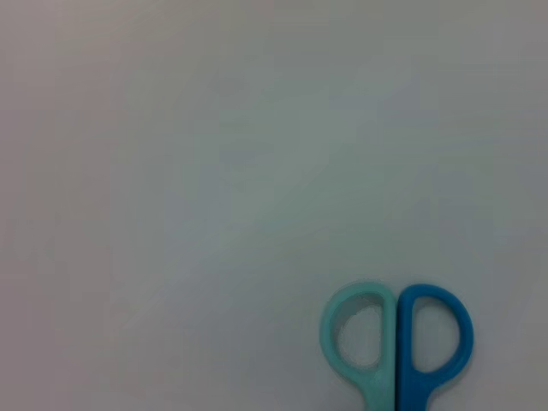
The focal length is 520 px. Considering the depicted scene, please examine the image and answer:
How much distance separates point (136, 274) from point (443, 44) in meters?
0.144

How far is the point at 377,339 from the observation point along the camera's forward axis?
0.191 metres

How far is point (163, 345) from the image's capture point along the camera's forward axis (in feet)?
0.631

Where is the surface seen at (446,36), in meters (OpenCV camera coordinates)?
(0.067, -0.065, 0.199)

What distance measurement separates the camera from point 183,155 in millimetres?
196

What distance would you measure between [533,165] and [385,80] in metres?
0.063

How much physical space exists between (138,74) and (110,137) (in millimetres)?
26

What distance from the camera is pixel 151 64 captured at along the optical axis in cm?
19.8

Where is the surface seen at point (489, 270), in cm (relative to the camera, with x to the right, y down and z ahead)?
(8.1, 2.3, 19.4)

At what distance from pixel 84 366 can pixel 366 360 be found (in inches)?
4.05

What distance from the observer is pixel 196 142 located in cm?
19.6

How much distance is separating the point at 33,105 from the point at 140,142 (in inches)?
1.66

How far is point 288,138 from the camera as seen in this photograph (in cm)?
19.7

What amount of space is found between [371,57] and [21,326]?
0.163 metres

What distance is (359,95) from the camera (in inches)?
7.78

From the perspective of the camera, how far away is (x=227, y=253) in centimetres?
19.4

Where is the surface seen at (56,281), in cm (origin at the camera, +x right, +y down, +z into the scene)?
(-7.8, 2.7, 19.3)

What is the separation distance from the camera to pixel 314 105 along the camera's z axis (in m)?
0.197
